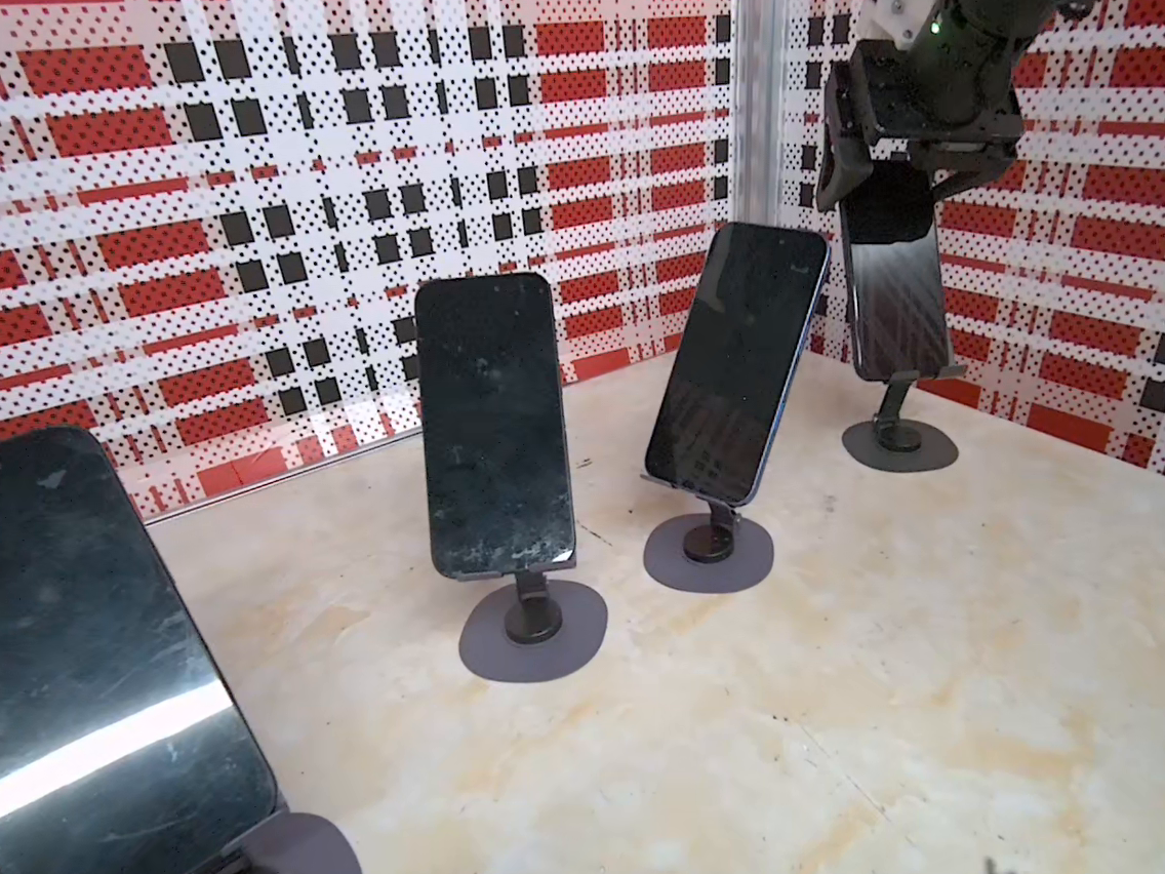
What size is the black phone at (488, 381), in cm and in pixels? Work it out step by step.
Real span ≈ 14.4 cm
Edge pixels: (479, 277), (506, 573)
Span in the image = sqrt((506 - 479)^2 + (573 - 277)^2) = 297 px
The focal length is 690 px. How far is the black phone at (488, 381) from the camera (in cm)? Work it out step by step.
Depth = focal length * real span / span in the image = 690 * 14.4 / 297 = 33.5 cm
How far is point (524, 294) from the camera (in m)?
0.360
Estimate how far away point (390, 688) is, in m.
0.365
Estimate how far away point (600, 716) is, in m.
0.341
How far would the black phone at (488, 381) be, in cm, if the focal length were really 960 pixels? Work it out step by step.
Depth = focal length * real span / span in the image = 960 * 14.4 / 297 = 46.5 cm
